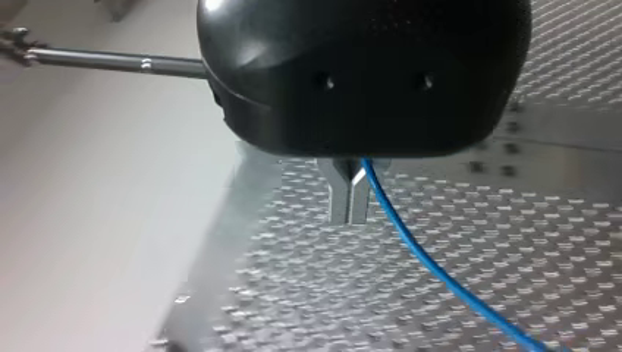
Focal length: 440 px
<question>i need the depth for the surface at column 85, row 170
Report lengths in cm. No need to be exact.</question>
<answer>Approx. 58cm.</answer>
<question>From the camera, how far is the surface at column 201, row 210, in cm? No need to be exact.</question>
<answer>Approx. 49cm.</answer>
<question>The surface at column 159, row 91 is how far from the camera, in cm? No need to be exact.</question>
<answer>Approx. 67cm.</answer>
